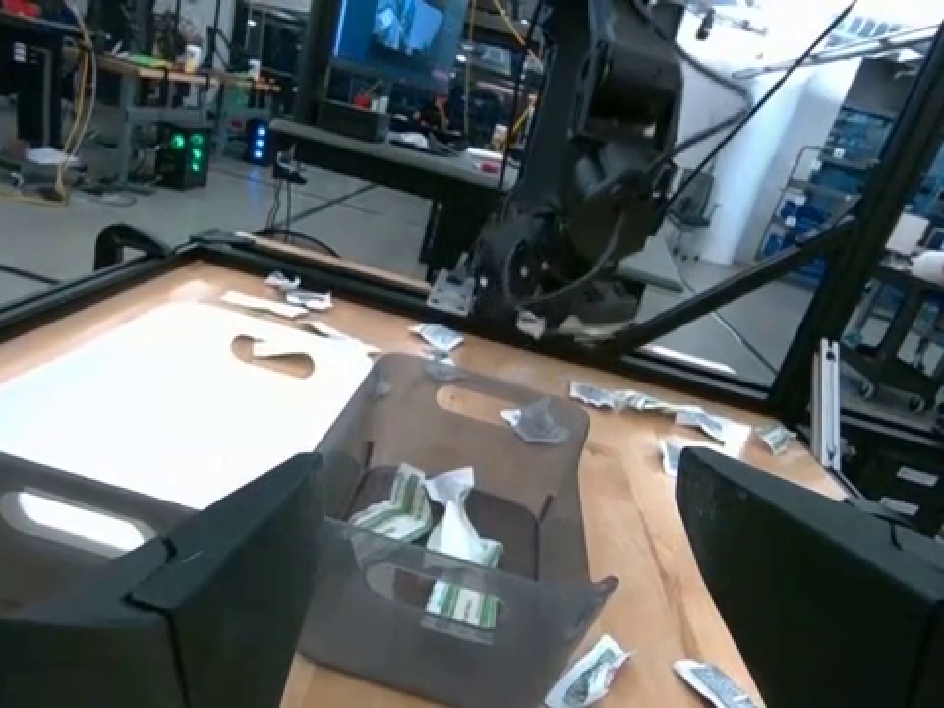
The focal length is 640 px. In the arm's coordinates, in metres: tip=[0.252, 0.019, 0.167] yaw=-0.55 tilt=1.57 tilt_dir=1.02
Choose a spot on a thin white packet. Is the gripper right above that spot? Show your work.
Thin white packet: pixel (600, 657)
Where the gripper would land: below the picture
Offset right in the picture ≈ 0.111 m
Offset up in the picture ≈ 0.146 m
Picture right, in the arm's axes = (cos(yaw), sin(yaw)) = (cos(-0.55), sin(-0.55)) = (0.853, -0.523)
Picture up, in the arm's axes = (-sin(yaw), cos(yaw)) = (0.523, 0.853)
Move = offset right · picture right + offset up · picture up = 0.111 · (0.853, -0.523) + 0.146 · (0.523, 0.853) = (0.171, 0.066) m
New position = tip + move = (0.252, 0.019) + (0.171, 0.066) = (0.423, 0.085) m
Length of the move = √(0.171² + 0.066²) = 0.183 m
Lined up (within 0.02 m)? 0.183 ≥ 0.02, so no
